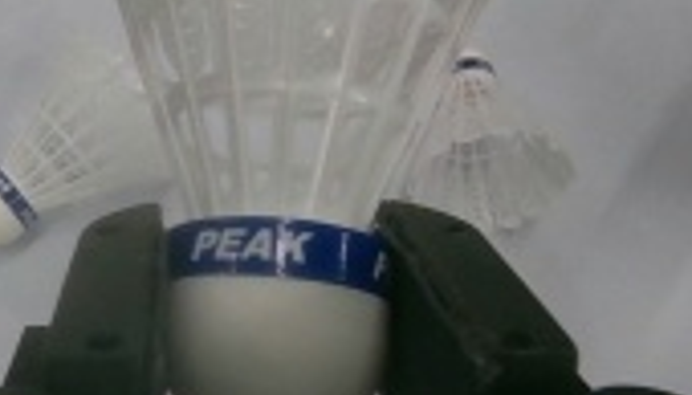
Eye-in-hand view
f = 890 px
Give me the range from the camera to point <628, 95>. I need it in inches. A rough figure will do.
Approximately 18 in.
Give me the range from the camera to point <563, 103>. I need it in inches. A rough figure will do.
Approximately 18 in.
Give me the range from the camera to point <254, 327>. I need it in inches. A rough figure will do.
Approximately 3 in.
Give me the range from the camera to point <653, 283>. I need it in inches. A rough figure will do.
Approximately 17 in.
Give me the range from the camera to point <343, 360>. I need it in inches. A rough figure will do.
Approximately 4 in.
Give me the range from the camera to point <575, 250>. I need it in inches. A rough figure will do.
Approximately 16 in.
